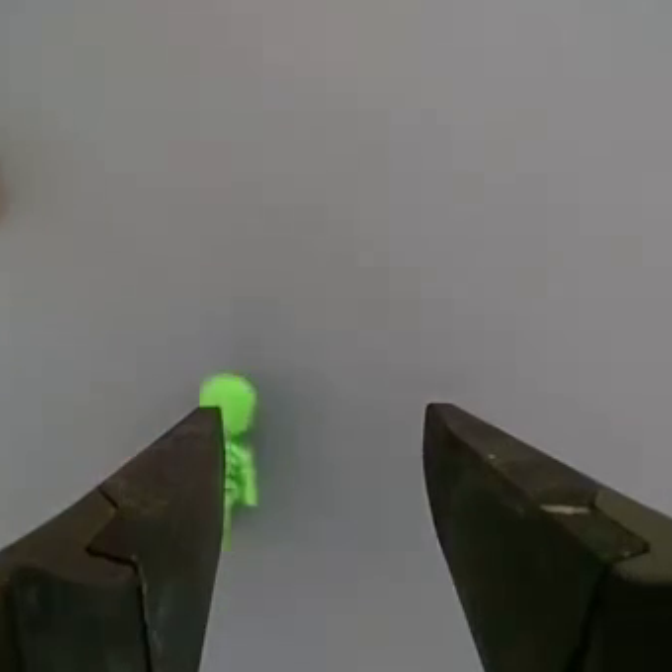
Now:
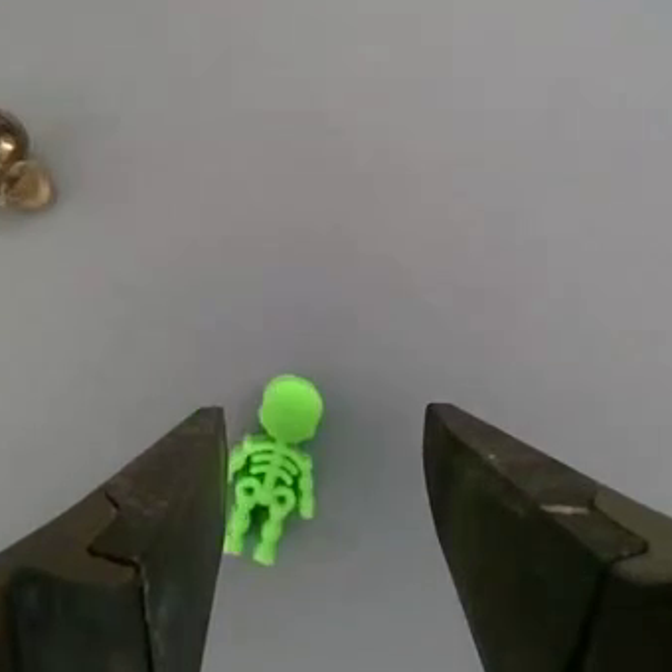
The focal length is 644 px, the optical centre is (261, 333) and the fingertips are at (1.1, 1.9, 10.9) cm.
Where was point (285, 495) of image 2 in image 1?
[231, 485]
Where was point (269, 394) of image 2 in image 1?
[205, 391]
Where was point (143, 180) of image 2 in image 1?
[89, 189]
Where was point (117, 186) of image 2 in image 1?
[63, 195]
